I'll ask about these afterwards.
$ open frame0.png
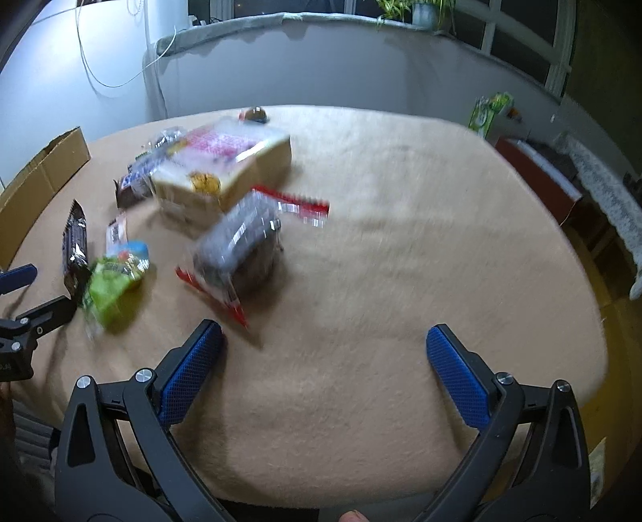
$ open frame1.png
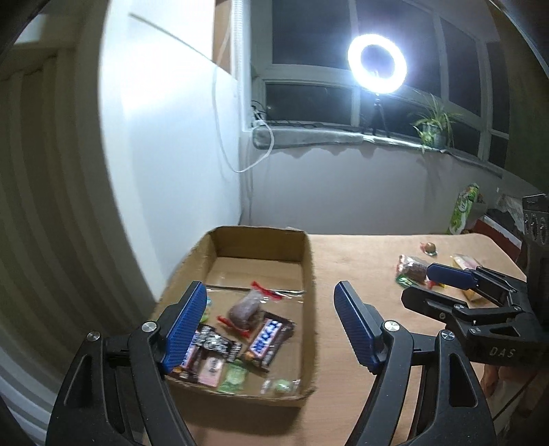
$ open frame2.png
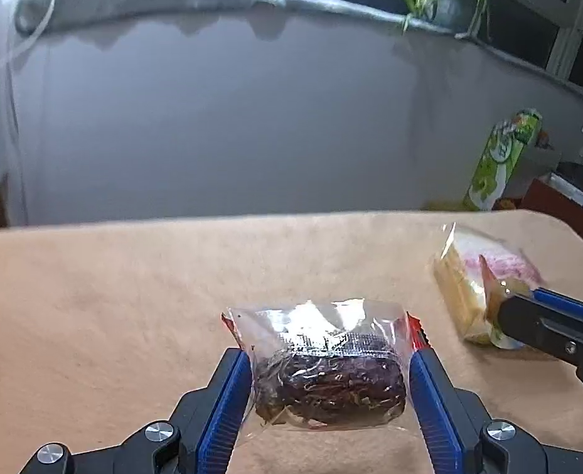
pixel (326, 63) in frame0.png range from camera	567 mm.
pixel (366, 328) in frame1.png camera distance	72 mm.
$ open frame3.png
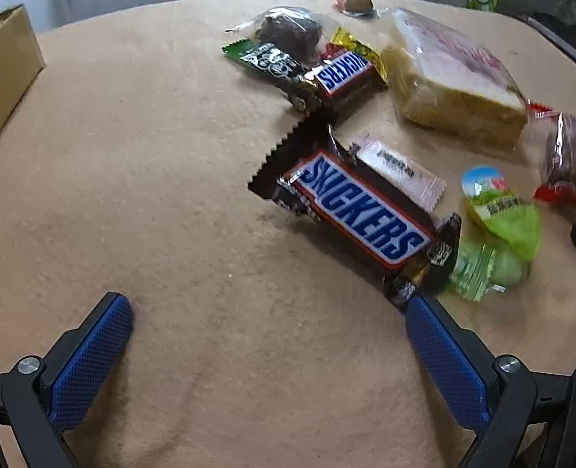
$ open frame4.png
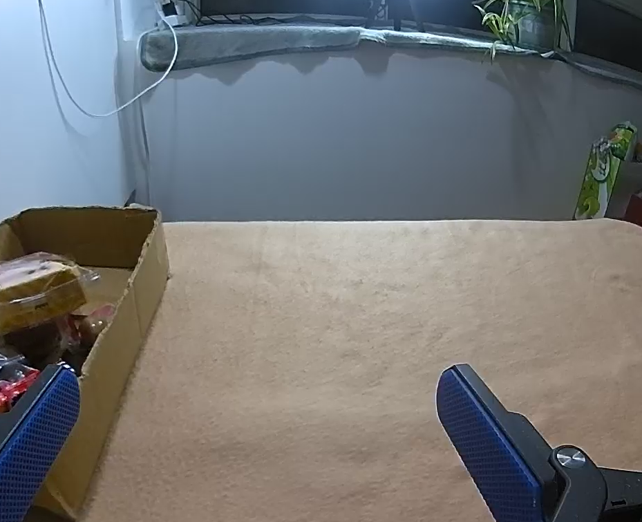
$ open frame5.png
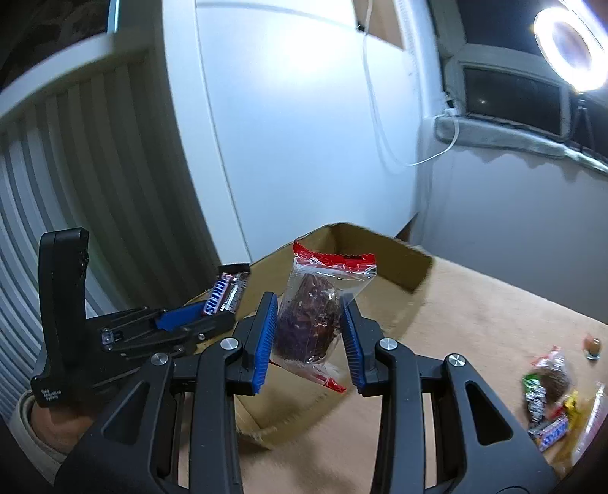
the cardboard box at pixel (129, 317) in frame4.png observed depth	262 mm.
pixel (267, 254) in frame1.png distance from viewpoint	364 mm.
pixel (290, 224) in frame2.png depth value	338 mm.
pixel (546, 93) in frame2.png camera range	845 mm.
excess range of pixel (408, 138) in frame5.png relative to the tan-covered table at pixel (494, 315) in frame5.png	328 mm.
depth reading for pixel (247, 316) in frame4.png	336 mm.
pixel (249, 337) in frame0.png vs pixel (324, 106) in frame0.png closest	Pixel (249, 337) in frame0.png.
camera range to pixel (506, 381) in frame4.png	289 mm.
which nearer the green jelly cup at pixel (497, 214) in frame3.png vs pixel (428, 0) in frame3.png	The green jelly cup at pixel (497, 214) in frame3.png.
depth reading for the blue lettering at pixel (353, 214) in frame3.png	113 mm.
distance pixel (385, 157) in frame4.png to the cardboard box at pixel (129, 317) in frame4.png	707 mm.
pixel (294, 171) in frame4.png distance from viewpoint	859 mm.
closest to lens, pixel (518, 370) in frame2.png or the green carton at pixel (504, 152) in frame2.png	Pixel (518, 370) in frame2.png.
